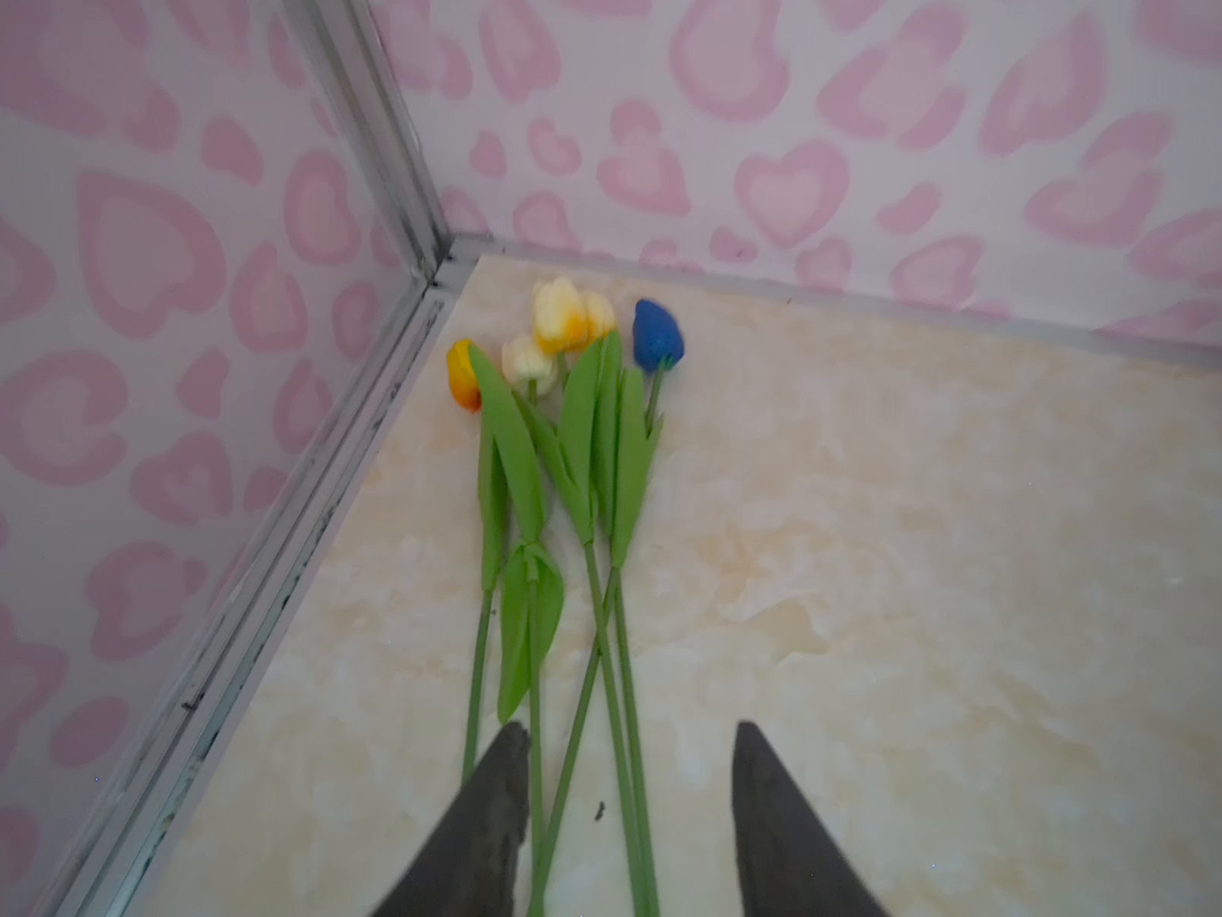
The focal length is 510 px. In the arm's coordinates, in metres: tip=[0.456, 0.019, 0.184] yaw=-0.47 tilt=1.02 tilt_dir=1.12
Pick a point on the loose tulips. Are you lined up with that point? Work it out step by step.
Loose tulips: pixel (520, 461)
Spot straight below the gripper: (629, 779)
Error right in the picture ≈ -0.059 m
Error up in the picture ≈ 0.142 m
Picture right, in the arm's axes = (cos(yaw), sin(yaw)) = (cos(-0.47), sin(-0.47)) = (0.892, -0.453)
Picture up, in the arm's axes = (-sin(yaw), cos(yaw)) = (0.453, 0.892)
Move = error right × picture right + error up × picture up = -0.059 × (0.892, -0.453) + 0.142 × (0.453, 0.892) = (0.012, 0.153) m
Target = tip + move = (0.456, 0.019) + (0.012, 0.153) = (0.468, 0.172) m
Length of the move = √(0.012² + 0.153²) = 0.153 m
Lined up (within 0.02 m)? 0.153 ≥ 0.02, so no
